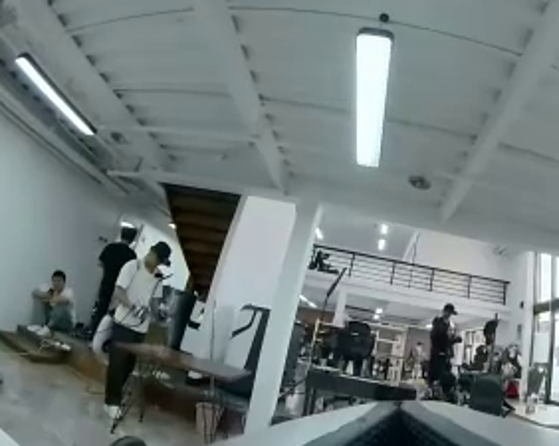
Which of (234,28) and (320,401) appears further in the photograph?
(320,401)

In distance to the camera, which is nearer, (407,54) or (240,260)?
(407,54)

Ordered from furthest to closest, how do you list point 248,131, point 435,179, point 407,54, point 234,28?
1. point 248,131
2. point 435,179
3. point 234,28
4. point 407,54

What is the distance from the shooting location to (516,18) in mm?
1135

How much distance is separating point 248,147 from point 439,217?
2343 millimetres

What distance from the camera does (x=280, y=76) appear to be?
7.694ft

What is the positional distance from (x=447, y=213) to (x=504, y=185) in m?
0.735

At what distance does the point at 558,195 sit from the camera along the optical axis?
2116 mm

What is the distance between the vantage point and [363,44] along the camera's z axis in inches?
57.16

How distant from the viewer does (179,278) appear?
231.85 inches

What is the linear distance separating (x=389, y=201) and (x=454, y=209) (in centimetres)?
80.6

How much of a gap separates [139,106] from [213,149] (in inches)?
38.10

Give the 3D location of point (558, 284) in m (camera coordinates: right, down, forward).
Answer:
(5.292, 1.130, 4.043)

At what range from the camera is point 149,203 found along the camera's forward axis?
5.582 meters

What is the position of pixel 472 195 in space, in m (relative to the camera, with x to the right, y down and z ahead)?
(2.023, -0.351, 2.761)

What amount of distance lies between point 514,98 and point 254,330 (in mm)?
3515

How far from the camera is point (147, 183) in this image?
4.915 metres

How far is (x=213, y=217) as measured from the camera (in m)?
4.847

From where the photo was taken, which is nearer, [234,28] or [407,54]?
[407,54]

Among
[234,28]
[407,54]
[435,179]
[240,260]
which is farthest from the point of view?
[240,260]

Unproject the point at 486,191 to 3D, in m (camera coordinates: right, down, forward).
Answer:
(2.095, -0.389, 2.607)

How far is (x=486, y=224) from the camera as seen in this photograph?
2.961 meters

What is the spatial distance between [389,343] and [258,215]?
2844 millimetres
